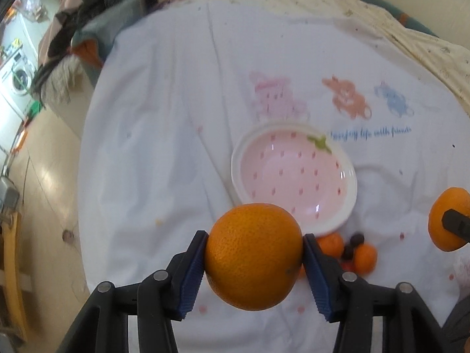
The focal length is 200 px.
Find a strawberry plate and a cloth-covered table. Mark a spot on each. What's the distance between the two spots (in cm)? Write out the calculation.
Strawberry plate: at (350, 185), depth ≈ 29.8 cm
Cloth-covered table: at (148, 172), depth ≈ 27.4 cm
Gap in the image plane ≈ 31.3 cm
Depth gap = 29.8 - 27.4 = 2.4 cm
Distance = √(gap in the image plane² + depth gap²) = √(31.3² + 2.4²) = 31.4 cm
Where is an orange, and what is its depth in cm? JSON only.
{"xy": [253, 255], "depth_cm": 9.0}
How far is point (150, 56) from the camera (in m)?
0.352
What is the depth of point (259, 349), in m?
0.188
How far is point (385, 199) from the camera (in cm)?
29.9
